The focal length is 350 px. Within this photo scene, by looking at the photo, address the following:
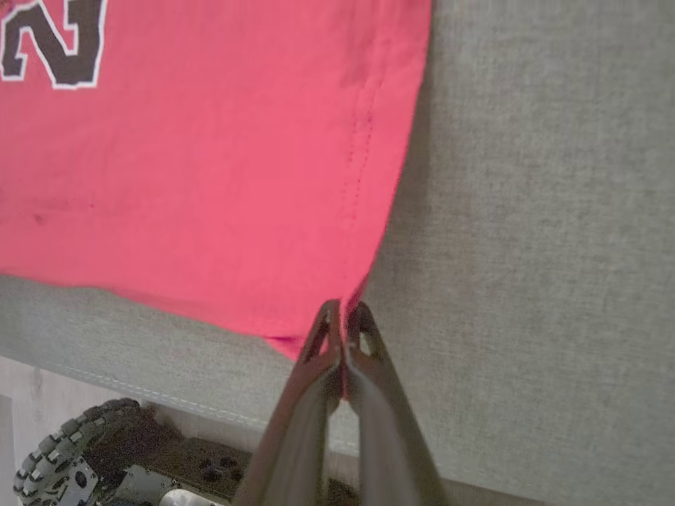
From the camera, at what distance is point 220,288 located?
17.2 cm

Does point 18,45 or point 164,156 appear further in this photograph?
point 18,45

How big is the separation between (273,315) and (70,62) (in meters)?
0.21

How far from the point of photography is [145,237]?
7.49 inches

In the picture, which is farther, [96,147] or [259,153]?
[96,147]

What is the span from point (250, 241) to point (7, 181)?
18.6 centimetres

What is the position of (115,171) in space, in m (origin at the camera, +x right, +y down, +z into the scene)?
(-0.128, -0.047, 0.206)

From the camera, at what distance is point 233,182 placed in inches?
7.30

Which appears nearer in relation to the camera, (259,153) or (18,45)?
(259,153)

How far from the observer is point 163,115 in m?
0.20

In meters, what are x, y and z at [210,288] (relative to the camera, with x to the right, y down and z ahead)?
(-0.062, 0.017, 0.172)

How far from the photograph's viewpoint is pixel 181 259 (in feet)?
0.60

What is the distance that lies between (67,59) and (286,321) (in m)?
0.22

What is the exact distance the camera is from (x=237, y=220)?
0.597ft

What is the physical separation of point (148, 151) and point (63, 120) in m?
0.07

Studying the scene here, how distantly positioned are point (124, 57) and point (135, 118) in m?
0.04

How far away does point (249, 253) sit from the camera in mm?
175

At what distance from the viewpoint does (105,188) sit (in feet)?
0.68

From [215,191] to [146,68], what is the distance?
0.277ft

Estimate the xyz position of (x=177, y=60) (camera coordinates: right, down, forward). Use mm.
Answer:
(-85, -103, 194)

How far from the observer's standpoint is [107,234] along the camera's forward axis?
19.7 centimetres
